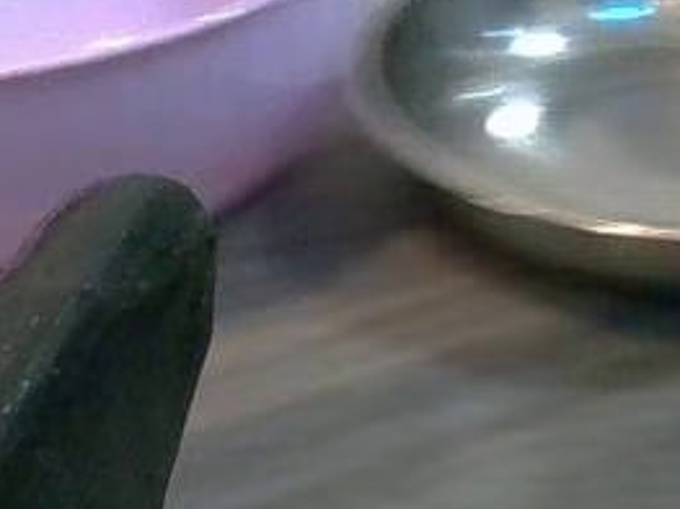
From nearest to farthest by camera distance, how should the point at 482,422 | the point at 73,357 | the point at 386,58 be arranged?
the point at 73,357 → the point at 482,422 → the point at 386,58

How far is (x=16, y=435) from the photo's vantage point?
0.066 meters

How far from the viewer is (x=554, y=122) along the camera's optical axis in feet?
0.789

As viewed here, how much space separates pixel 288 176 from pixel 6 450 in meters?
0.175

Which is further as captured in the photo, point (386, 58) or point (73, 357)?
point (386, 58)

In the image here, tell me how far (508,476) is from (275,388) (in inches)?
1.76

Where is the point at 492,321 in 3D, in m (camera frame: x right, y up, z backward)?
(0.028, -0.012, -0.195)

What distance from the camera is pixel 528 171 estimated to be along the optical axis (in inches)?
8.93

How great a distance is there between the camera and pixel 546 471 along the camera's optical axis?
0.540ft

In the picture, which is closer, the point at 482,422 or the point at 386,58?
the point at 482,422

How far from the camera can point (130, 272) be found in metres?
0.082

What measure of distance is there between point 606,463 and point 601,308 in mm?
38

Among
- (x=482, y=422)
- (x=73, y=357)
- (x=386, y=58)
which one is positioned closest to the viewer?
(x=73, y=357)

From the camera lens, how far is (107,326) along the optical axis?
0.076 m

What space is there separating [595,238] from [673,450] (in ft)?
0.122

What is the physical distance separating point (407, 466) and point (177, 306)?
0.285 feet

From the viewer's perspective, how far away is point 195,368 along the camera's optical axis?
10.0cm

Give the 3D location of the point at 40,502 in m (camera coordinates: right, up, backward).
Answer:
(-0.018, -0.015, -0.068)

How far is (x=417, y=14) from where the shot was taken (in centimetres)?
24.4

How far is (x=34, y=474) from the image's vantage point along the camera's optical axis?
0.218 ft

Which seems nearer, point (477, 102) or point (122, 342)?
point (122, 342)

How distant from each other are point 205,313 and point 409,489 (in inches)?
2.89

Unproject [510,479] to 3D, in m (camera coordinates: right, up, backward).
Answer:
(0.027, -0.035, -0.165)
